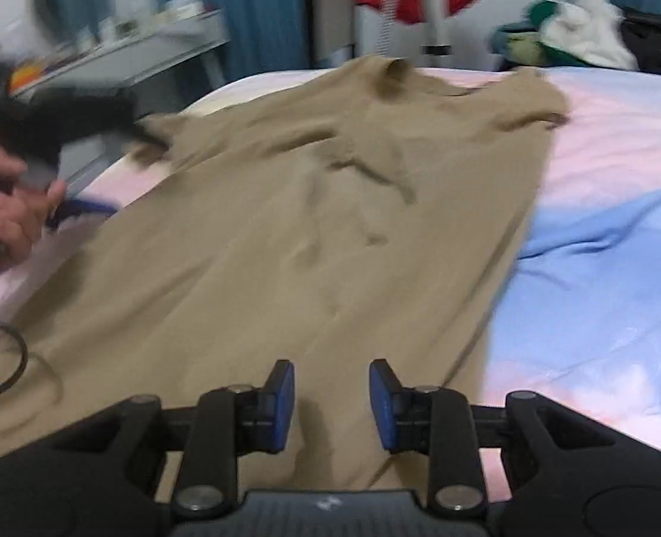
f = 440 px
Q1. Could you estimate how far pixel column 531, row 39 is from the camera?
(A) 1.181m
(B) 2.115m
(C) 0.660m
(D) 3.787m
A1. A

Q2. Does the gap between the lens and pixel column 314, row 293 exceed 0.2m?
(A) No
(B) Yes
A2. B

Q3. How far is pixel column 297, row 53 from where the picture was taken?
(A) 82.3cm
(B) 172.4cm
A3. B

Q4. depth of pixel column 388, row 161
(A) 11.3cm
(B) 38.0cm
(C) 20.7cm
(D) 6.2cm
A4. B

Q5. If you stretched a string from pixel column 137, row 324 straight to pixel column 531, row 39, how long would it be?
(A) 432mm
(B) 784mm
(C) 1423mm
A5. C

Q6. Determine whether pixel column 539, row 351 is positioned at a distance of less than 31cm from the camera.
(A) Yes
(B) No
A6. A

